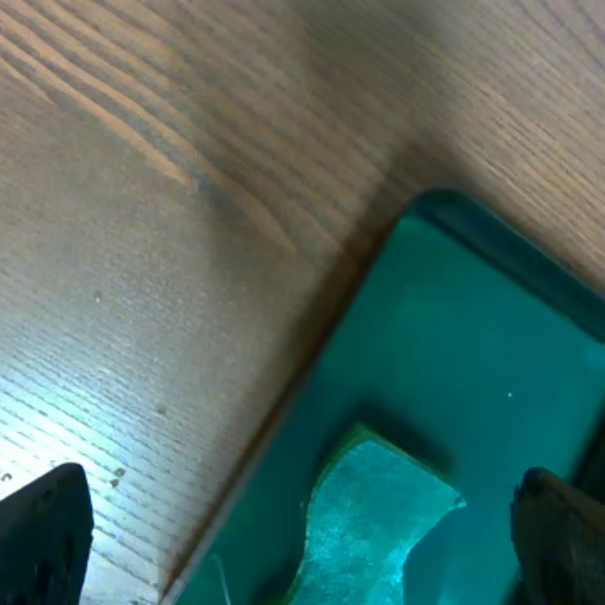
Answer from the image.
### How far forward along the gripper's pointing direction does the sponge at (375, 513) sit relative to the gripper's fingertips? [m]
0.12 m ahead.

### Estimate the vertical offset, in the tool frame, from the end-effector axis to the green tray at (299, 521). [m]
Go 0.15 m down.

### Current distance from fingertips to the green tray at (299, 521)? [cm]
About 20 cm from the green tray at (299, 521).

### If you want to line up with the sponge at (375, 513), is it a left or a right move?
For the sponge at (375, 513), it's right.

